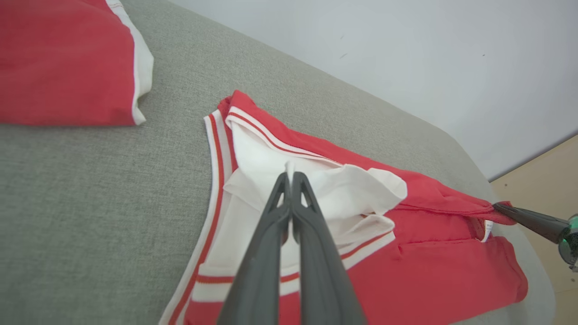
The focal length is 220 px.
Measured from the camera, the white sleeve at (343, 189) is 16 centimeters away.
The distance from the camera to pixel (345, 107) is 32 centimeters.
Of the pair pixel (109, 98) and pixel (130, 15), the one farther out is pixel (130, 15).
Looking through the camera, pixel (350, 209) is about 17 centimeters away.
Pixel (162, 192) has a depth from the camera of 13 centimeters.
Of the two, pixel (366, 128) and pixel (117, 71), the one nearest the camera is pixel (117, 71).
